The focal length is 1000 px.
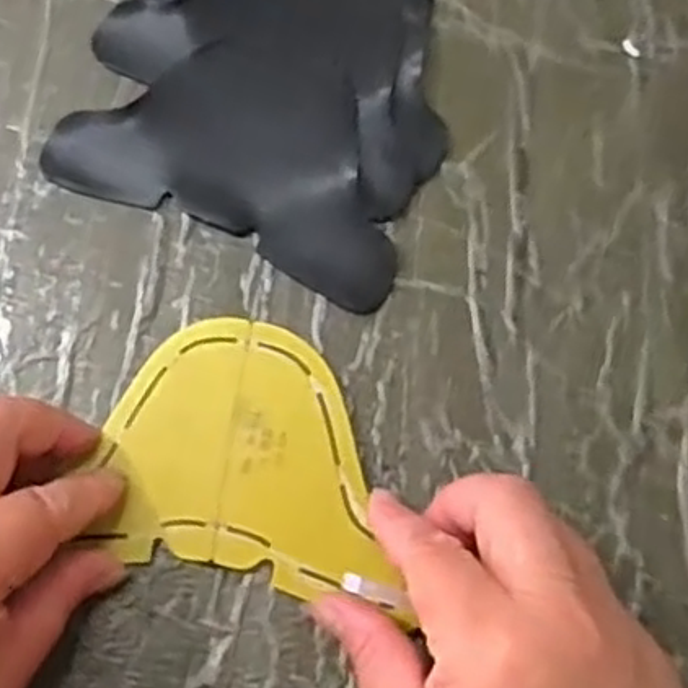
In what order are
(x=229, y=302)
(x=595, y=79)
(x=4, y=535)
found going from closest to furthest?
(x=4, y=535), (x=229, y=302), (x=595, y=79)

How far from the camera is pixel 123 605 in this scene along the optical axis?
343 mm

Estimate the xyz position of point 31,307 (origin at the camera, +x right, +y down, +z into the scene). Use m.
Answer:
(-0.116, -0.013, 0.363)

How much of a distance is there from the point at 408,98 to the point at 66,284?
0.502 feet

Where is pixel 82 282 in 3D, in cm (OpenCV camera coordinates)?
(-9.8, -2.3, 36.7)

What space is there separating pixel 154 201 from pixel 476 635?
7.50 inches

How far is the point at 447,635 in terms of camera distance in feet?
0.976

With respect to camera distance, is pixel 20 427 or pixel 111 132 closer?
pixel 20 427

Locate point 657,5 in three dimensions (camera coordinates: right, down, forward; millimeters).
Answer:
(128, -140, 420)

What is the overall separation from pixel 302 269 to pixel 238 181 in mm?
42

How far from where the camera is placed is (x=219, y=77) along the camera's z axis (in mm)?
388

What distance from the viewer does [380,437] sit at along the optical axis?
0.368 meters

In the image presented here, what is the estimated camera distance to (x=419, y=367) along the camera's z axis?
37.6cm

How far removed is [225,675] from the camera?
34.2cm

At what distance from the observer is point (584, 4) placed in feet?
1.370

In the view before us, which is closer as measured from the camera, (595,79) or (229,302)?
(229,302)

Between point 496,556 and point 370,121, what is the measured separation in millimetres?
169

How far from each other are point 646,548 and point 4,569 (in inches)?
8.41

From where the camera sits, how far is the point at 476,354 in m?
0.380

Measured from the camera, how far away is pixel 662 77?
411mm

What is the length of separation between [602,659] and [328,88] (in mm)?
218

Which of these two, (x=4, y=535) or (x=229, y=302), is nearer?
(x=4, y=535)

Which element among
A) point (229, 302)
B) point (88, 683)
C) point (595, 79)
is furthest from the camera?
point (595, 79)
